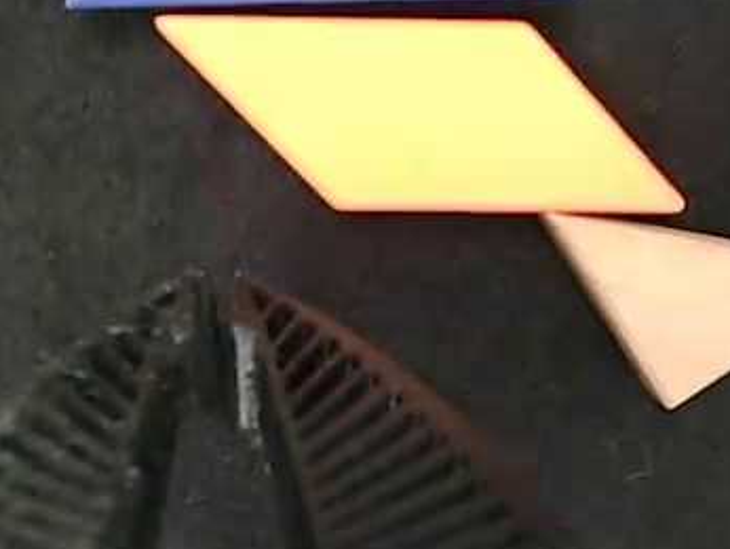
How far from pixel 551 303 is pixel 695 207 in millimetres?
25

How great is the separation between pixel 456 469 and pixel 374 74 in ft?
0.17

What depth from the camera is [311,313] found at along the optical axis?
4.80 inches

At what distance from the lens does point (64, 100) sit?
0.13m

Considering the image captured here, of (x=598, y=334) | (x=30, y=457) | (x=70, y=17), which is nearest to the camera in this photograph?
(x=30, y=457)

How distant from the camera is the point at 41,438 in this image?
98 millimetres

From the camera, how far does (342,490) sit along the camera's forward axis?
0.10 metres

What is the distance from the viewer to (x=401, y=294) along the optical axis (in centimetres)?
14.4

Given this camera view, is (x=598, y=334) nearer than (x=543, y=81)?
No

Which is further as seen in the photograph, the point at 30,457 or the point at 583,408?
the point at 583,408

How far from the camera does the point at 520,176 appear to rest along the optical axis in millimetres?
132

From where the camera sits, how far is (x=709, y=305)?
0.466ft

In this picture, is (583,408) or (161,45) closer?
(161,45)

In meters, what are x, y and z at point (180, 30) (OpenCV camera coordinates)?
(-0.024, -0.032, 0.121)

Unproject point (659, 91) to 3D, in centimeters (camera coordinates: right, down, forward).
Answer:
(4.2, -2.6, 13.9)

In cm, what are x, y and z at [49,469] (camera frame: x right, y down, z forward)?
(-3.1, 1.9, 9.4)

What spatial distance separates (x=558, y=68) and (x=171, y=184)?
0.06 metres

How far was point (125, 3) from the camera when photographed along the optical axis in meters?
0.12

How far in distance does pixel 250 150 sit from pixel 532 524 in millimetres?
67

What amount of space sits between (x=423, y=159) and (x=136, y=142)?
41 mm

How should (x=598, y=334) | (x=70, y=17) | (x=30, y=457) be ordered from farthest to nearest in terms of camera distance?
(x=598, y=334), (x=70, y=17), (x=30, y=457)

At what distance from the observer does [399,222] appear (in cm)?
14.1

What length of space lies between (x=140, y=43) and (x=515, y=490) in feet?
0.25
